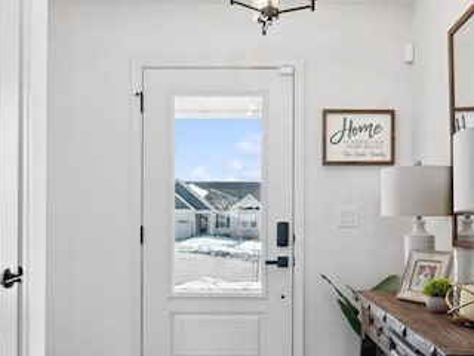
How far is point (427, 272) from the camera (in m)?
2.219
